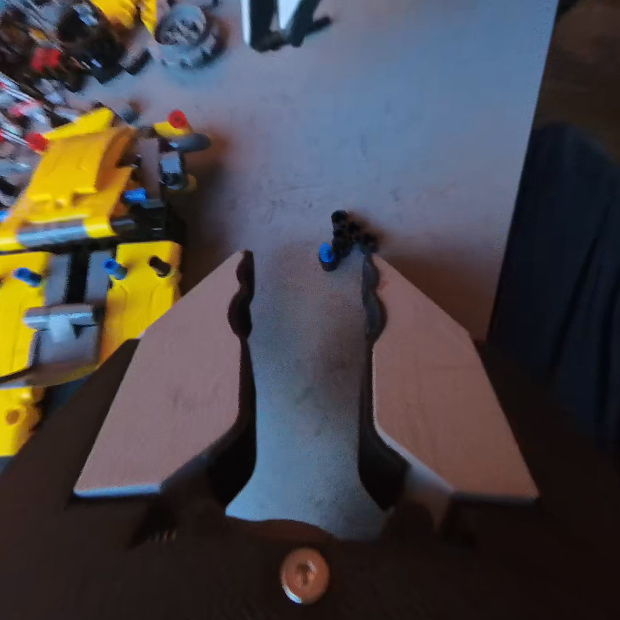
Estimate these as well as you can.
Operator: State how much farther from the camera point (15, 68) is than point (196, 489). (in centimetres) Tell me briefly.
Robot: That's about 16.6 cm.
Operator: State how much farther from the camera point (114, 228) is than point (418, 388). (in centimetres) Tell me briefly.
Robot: That's about 5.2 cm.
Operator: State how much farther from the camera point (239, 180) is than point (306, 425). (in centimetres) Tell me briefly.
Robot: That's about 3.7 cm.
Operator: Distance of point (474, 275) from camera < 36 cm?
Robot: Yes.
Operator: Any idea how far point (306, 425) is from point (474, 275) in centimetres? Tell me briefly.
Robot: Somewhere around 8.8 cm.
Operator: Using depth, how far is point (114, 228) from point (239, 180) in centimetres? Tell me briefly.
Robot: I'd say 7.3 cm.
